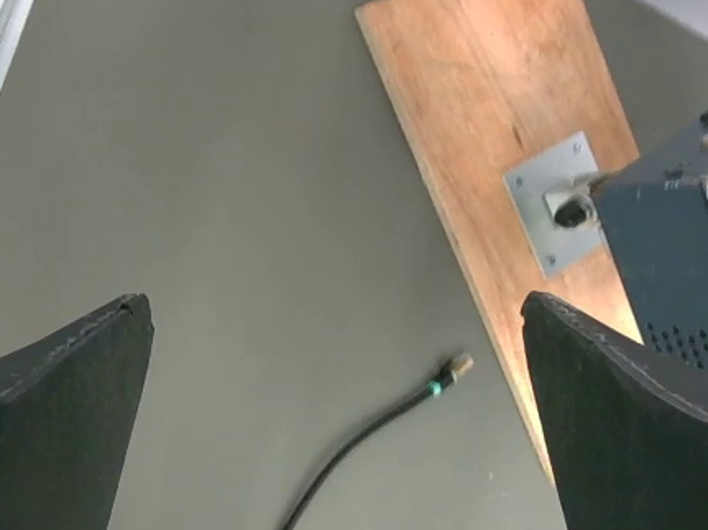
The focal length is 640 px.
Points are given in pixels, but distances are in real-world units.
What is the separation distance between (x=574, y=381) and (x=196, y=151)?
38.1cm

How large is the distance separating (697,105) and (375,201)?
0.38 metres

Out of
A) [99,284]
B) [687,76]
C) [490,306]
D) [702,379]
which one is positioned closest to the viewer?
[702,379]

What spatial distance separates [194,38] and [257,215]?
13.6 cm

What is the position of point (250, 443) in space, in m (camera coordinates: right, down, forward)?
(-0.075, 0.129, 0.471)

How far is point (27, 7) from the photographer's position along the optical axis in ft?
1.34

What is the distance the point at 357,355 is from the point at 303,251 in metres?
0.09

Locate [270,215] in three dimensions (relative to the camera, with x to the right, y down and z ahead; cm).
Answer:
(-6.3, -3.7, 47.5)

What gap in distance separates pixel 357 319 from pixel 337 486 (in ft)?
0.42

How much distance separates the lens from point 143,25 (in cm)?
43.6

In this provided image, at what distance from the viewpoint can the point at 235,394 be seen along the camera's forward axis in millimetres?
466

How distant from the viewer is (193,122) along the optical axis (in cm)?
45.1

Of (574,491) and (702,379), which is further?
(574,491)

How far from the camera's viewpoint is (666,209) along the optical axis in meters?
0.21

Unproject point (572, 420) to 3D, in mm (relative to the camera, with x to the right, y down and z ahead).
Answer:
(40, 29, 121)

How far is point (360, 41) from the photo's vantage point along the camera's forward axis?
0.50 m

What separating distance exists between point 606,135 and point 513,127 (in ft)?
0.35

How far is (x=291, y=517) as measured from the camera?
19.06 inches

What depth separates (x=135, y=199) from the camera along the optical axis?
437mm

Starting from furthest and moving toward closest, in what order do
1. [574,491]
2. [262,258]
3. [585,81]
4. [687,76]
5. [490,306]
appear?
[687,76]
[585,81]
[490,306]
[262,258]
[574,491]

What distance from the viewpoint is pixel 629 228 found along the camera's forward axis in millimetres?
225

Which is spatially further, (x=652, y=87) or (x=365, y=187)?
(x=652, y=87)

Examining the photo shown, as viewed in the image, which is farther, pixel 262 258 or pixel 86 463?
pixel 262 258
